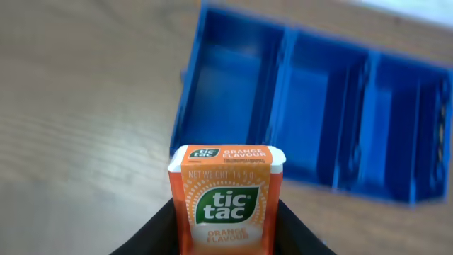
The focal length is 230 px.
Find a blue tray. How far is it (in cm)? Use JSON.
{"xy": [287, 81], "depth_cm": 24.0}
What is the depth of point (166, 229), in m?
0.074
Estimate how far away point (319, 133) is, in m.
0.322
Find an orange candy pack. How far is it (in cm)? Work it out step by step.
Pixel: (227, 176)
Endpoints: (173, 200), (277, 200)
Size in pixels = 277 - 173 = 104 px
Physical size ~ 3.3 cm
Distance from the camera = focal length * physical size / size in pixels = 230 * 3.3 / 104 = 7.3 cm
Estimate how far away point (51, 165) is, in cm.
27.7
